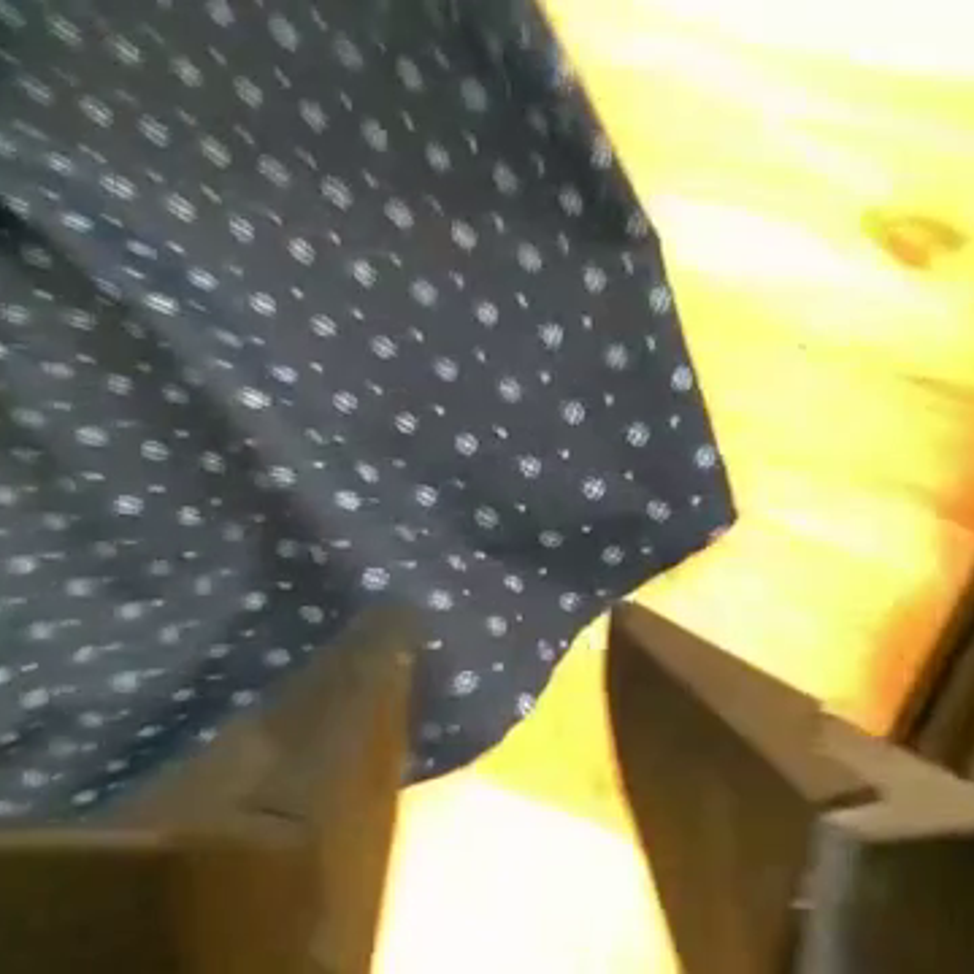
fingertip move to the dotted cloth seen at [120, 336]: 8.2 cm to the left; 1.8 cm up; 10.6 cm forward
